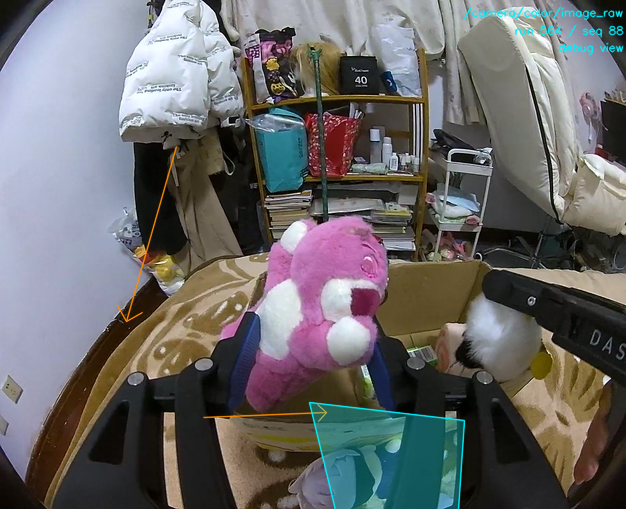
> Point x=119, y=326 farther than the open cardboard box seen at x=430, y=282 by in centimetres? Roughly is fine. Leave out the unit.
59
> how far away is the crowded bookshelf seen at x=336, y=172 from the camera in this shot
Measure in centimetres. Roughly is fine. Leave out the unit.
90
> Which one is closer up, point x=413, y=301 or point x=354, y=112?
point x=413, y=301
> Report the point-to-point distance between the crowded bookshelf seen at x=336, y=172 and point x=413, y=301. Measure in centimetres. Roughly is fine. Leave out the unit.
75
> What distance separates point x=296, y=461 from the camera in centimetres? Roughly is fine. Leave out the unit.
16
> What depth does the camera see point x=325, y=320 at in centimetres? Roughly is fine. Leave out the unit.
10
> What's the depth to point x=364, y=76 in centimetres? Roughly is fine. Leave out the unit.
70
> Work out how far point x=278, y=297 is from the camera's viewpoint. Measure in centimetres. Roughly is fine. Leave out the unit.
11
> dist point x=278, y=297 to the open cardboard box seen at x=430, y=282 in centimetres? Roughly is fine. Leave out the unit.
19
